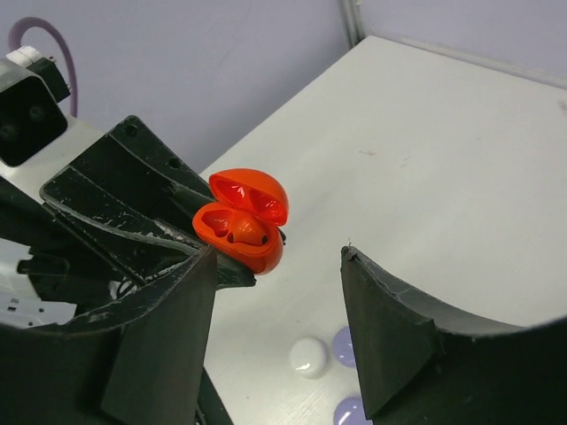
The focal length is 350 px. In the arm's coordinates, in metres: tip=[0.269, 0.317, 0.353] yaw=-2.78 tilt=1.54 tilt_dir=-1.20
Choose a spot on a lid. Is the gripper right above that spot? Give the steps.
Lid: pixel (251, 190)
Where the gripper would land: (382, 392)
Offset right in the image: about -0.010 m
Offset up in the image: about 0.030 m
Image right, in the arm's axes = (cos(yaw), sin(yaw)) = (cos(-2.78), sin(-2.78)) = (-0.935, -0.354)
Image up, in the arm's axes = (-sin(yaw), cos(yaw)) = (0.354, -0.935)
Move = offset right * image right + offset up * image up = -0.010 * (-0.935, -0.354) + 0.030 * (0.354, -0.935) = (0.020, -0.025) m
Target = tip + move = (0.269, 0.317) + (0.020, -0.025) = (0.289, 0.292) m
Distance to move = sqrt(0.020^2 + (-0.025)^2) = 0.032 m
Lined up (within 0.02 m)? 0.032 >= 0.02, so no
